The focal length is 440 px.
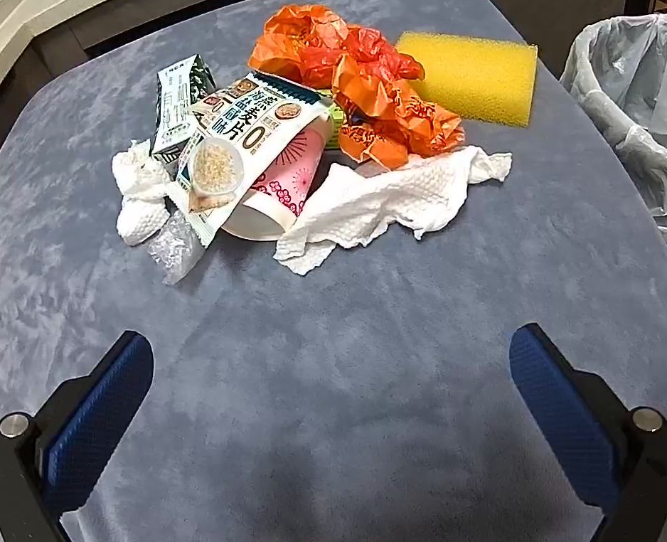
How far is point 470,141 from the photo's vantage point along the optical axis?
0.965 ft

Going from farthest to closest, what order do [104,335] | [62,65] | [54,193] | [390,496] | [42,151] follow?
1. [62,65]
2. [42,151]
3. [54,193]
4. [104,335]
5. [390,496]

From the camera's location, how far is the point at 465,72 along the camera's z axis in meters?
0.292

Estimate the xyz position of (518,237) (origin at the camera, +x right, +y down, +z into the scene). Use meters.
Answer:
(0.113, -0.017, 0.251)

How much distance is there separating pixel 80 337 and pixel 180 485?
0.139m

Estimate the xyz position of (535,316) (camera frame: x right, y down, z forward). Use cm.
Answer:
(11.1, 2.8, 22.6)

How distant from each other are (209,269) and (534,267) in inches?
8.21

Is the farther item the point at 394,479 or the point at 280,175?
the point at 280,175

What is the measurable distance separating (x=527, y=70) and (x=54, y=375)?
42.3 cm

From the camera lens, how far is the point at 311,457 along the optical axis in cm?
21.7

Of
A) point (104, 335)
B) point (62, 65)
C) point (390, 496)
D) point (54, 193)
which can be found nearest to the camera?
point (390, 496)

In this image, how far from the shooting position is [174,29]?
507 millimetres

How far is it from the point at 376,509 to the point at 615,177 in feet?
0.841

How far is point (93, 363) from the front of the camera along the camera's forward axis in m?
0.273

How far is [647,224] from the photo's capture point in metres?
0.233

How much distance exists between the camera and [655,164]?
250 millimetres

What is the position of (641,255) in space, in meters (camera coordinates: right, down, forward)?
(0.191, -0.002, 0.224)

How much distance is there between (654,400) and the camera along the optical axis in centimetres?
18.4

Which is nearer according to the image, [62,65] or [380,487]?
[380,487]

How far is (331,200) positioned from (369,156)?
3.7 centimetres

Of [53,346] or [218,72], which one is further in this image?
[218,72]

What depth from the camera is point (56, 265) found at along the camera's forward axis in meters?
0.329

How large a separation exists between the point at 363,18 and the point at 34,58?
2.189 feet
